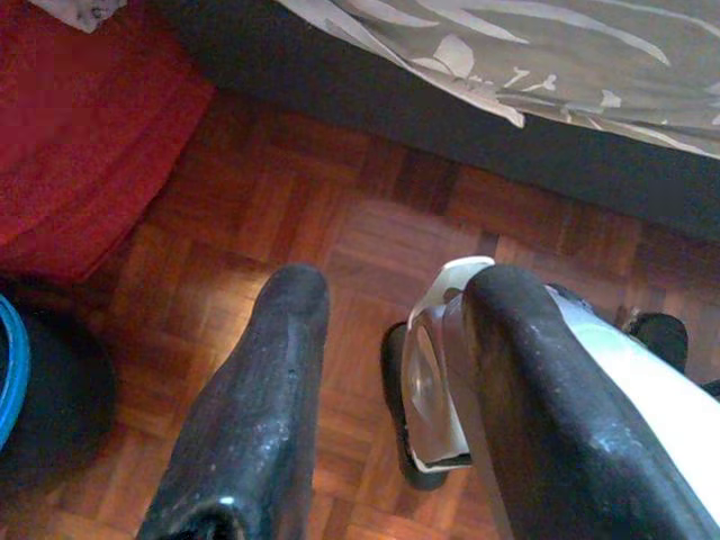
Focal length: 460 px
depth from camera for the parquet floor seen at 339,235
A rough figure will do.
around 23 inches

distance camera the spot at pixel 386,363
A rough figure will do.
around 21 inches

Which of the two, the spot at pixel 669,108 or the spot at pixel 159,140, is further from the camera?
the spot at pixel 159,140

How distant is the parquet floor seen at 339,235 from the spot at pixel 669,108? A rough figure will do.
around 15 inches

What's the as-the-crow-flies distance from the spot at pixel 349,221 to the spot at pixel 307,323? A rough figure will do.
around 20 inches

